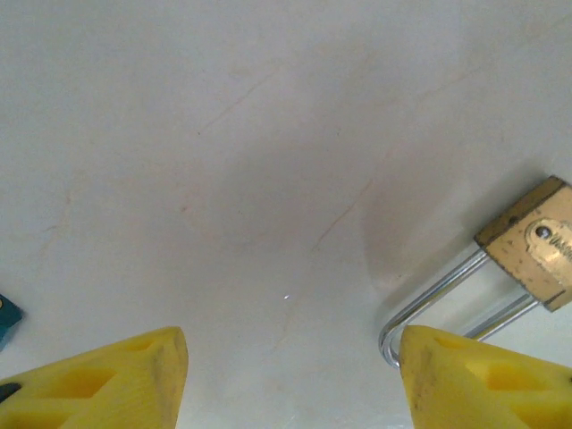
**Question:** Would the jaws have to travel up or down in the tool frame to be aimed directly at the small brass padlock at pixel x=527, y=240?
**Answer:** Go up.

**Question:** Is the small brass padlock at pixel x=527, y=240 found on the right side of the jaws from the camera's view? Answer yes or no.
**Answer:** Yes.

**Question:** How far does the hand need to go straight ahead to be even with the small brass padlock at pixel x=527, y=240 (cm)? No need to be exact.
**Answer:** About 1 centimetre.

